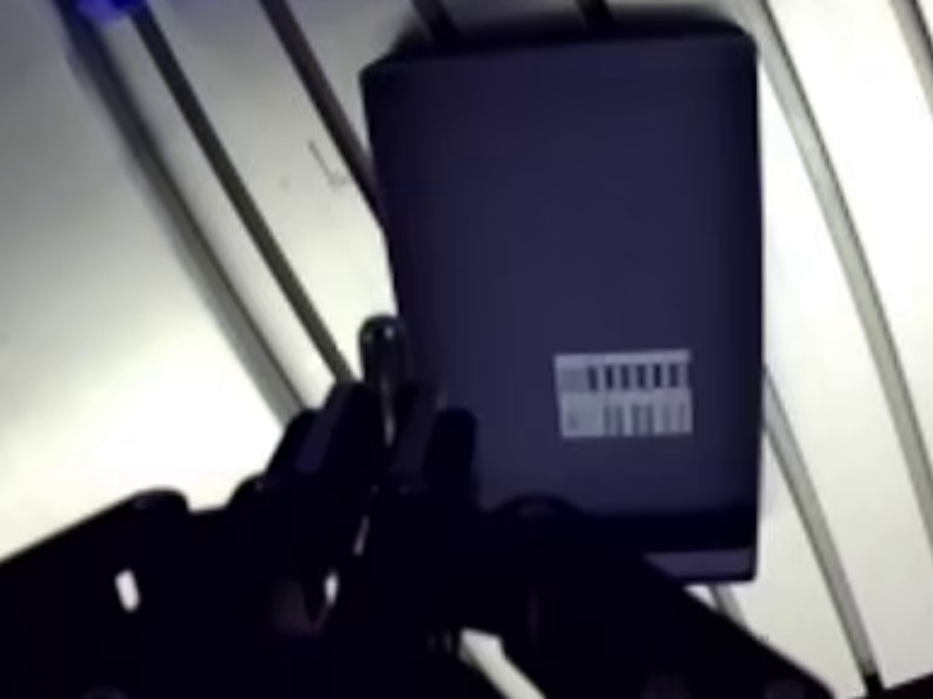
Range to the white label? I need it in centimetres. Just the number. 35.0
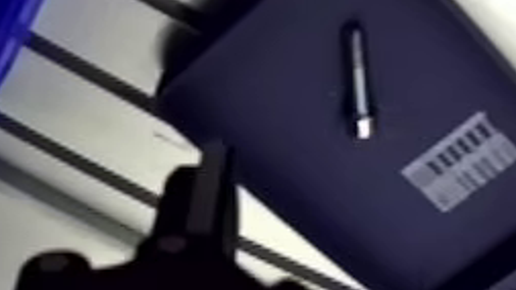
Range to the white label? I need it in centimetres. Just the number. 37.9
